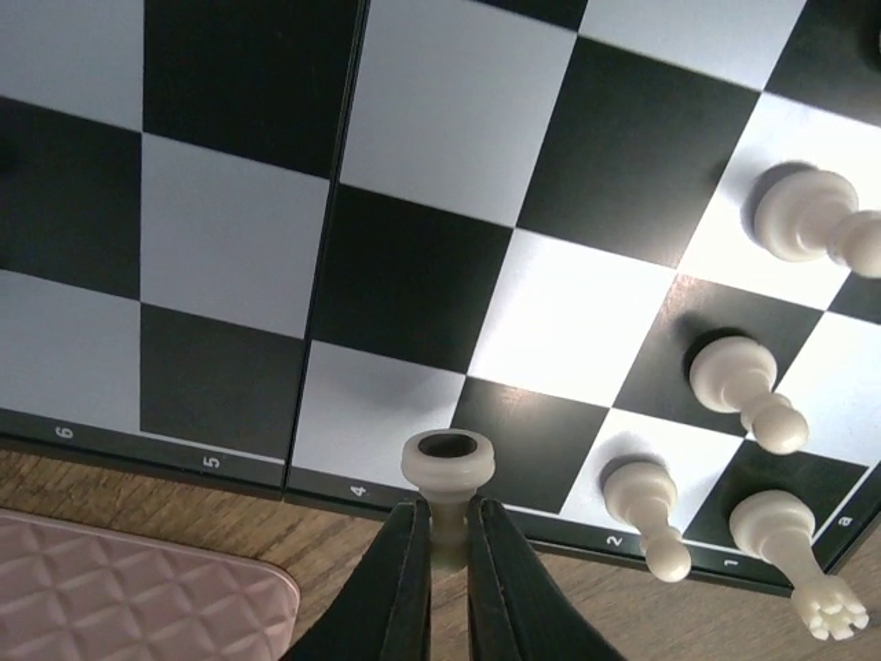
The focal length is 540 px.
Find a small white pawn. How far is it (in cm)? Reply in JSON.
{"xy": [808, 216], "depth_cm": 8.7}
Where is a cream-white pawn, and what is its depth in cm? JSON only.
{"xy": [448, 464], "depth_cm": 8.6}
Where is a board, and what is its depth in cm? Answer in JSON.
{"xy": [313, 233], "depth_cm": 9.6}
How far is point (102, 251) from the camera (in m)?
0.098
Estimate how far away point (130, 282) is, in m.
0.101
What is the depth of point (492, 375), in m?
0.110
